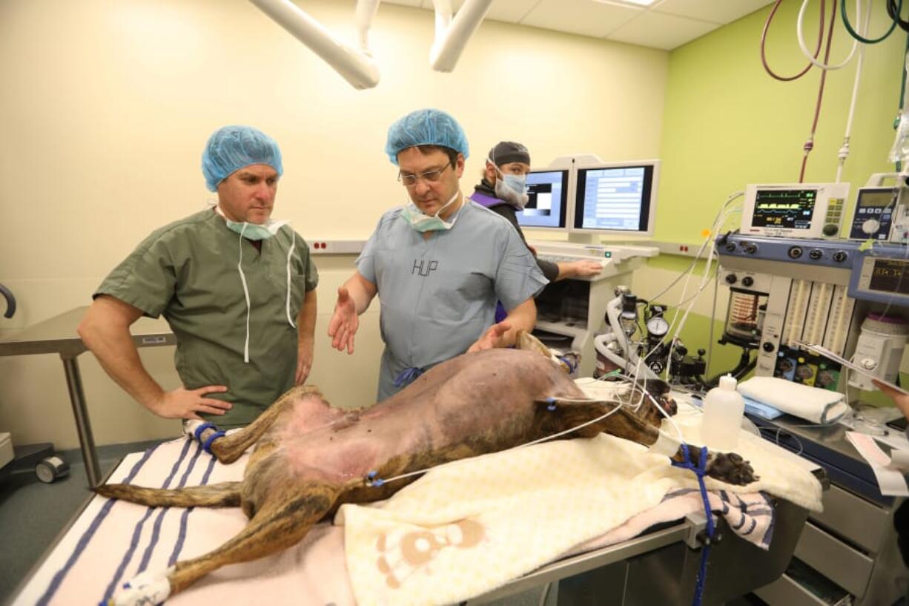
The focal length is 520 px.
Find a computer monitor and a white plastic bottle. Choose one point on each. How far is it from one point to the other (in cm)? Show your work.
Computer monitor: pixel (793, 209), depth: about 178.8 cm
White plastic bottle: pixel (723, 416), depth: about 131.3 cm
Difference across the image: about 78.2 cm
Depth difference = 178.8 - 131.3 = 47.5 cm
Distance = sqrt(difference across the image^2 + depth difference^2) = sqrt(78.2^2 + 47.5^2) = 91.5 cm
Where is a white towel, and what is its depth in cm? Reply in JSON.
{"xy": [796, 398], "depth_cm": 155.3}
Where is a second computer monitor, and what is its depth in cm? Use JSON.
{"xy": [616, 199], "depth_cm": 249.7}
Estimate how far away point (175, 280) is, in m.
1.458
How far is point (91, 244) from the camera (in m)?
2.533
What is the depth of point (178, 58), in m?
2.492
